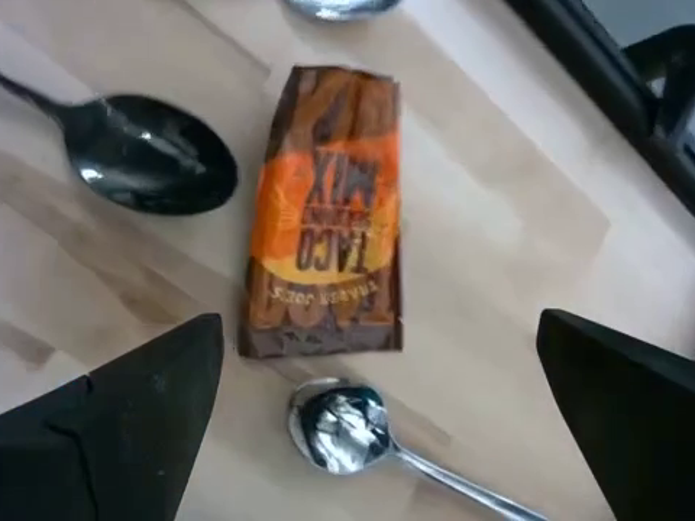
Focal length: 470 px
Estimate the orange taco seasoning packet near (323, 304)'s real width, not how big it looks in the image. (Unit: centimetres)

about 6.3 cm

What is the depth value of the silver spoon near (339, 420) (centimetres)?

about 20.5 cm

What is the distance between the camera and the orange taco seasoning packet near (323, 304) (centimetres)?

about 21.2 cm

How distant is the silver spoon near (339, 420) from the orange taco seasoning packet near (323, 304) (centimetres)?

about 5.1 cm

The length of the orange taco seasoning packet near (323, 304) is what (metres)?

about 0.122 m

